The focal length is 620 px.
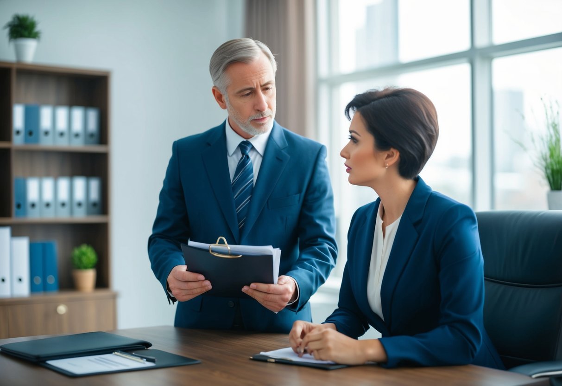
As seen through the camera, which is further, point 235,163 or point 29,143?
point 29,143

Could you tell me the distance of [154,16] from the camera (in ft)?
15.5

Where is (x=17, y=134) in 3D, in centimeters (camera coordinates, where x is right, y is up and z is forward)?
(-163, 36, 384)

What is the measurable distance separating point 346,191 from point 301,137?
2.28m

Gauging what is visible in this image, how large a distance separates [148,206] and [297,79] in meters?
1.46

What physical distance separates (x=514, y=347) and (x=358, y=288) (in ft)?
1.74

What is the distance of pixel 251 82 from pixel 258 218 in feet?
1.55

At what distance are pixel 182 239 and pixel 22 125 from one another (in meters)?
2.11

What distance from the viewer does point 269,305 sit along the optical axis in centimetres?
183

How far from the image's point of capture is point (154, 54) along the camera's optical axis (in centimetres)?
471

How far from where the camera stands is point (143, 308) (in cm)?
465

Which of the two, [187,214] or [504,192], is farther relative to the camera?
[504,192]

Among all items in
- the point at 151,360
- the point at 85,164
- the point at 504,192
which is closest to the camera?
the point at 151,360

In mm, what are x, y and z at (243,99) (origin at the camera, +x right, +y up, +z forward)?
(-133, 326, 2170)

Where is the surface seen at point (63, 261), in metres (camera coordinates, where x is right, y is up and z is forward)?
(-1.46, -0.46, 4.16)

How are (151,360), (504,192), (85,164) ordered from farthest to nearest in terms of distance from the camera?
1. (85,164)
2. (504,192)
3. (151,360)

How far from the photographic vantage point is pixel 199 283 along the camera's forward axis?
1829 mm

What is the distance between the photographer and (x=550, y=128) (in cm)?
322

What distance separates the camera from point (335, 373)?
1407mm

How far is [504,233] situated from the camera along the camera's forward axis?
200cm

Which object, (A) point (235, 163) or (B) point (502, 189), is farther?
(B) point (502, 189)

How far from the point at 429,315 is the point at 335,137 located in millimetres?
2984

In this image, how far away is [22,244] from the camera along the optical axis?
3775 mm
